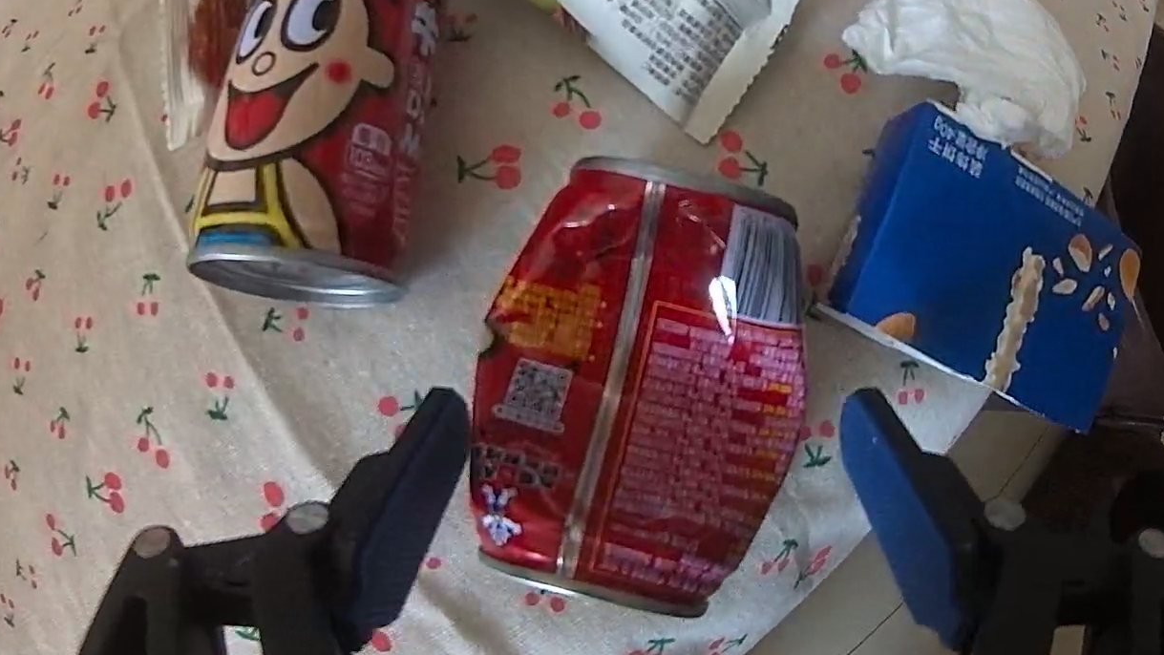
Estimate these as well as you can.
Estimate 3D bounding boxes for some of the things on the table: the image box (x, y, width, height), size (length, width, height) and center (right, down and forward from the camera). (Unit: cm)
1. red can: [471, 159, 335, 457]; [7.4, 6.1, 4.2]; [1.1, 1.3, 11.6] cm
2. blue cardboard box: [824, 103, 316, 329]; [9.3, 5.5, 3.3]; [10.5, -0.7, 12.4] cm

